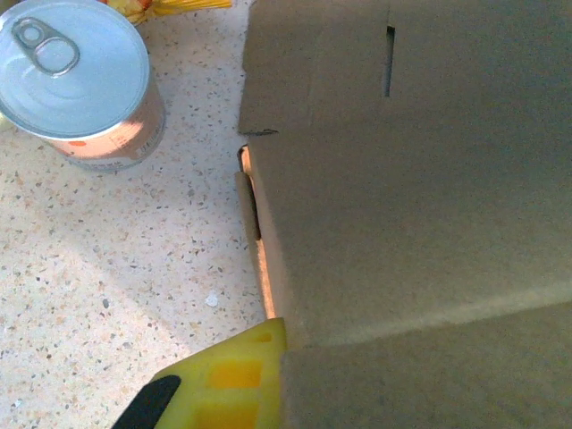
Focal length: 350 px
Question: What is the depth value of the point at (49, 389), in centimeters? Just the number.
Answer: 19.8

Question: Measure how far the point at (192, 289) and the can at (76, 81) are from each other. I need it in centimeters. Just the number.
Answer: 13.1

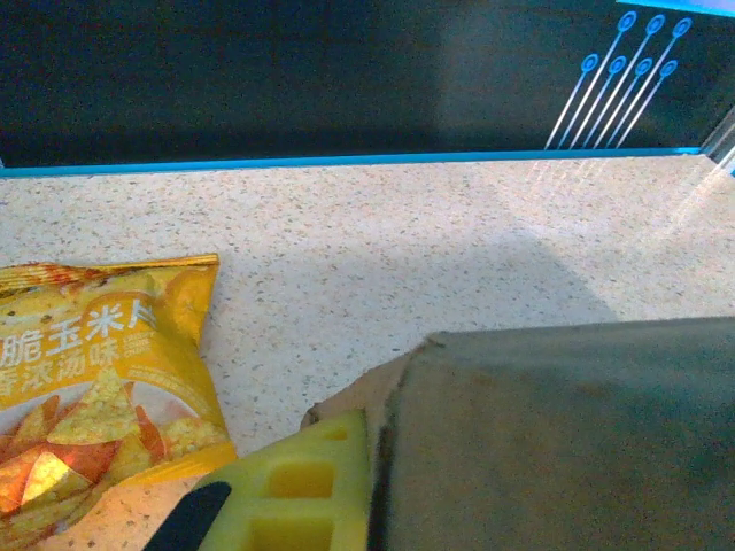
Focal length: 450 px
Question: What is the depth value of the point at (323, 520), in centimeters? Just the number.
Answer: 5.7

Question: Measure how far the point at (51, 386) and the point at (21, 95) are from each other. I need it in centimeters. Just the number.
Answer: 22.5

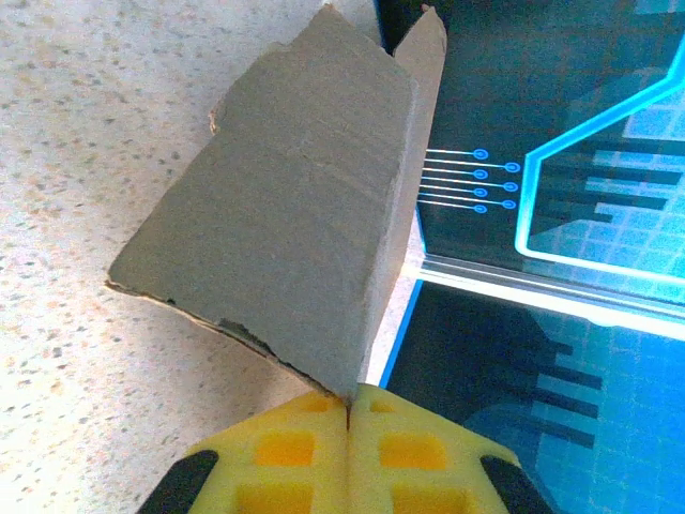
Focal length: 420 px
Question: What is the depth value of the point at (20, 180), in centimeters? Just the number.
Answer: 15.2

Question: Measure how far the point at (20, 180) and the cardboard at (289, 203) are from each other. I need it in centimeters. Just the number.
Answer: 11.7

